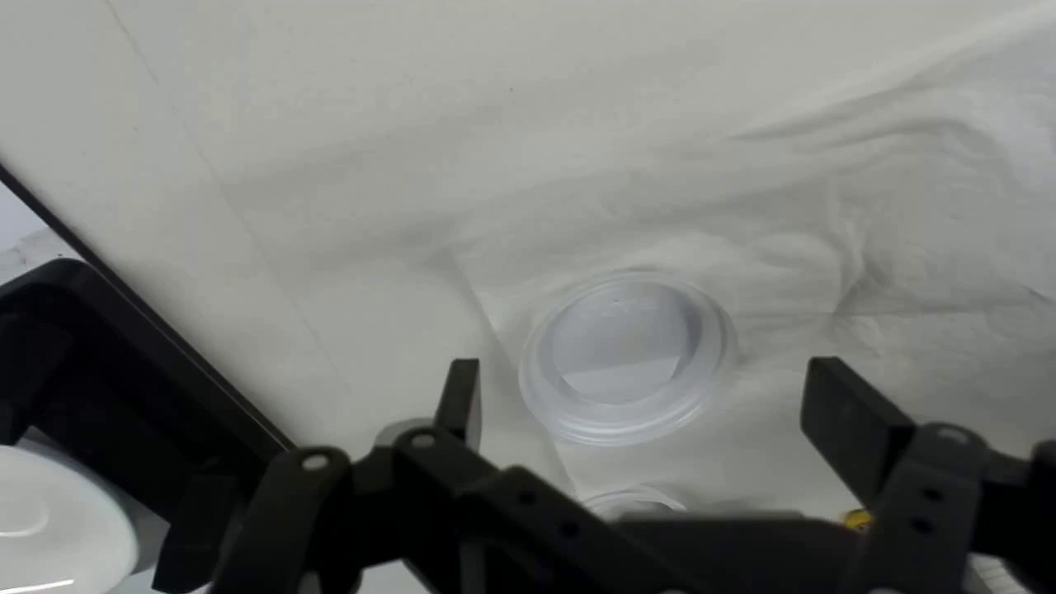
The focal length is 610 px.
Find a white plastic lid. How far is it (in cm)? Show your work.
Location: (629, 357)
Endpoints: (553, 432), (697, 289)
Apparent size = √((697 − 553)² + (432 − 289)²) = 203 px
True size ≈ 9.0 cm
Depth = focal length × true size ÷ apparent size = 610 × 9.0 ÷ 203 = 27.0 cm
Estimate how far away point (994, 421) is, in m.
0.328
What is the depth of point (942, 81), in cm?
21.5
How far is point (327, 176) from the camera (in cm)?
21.2
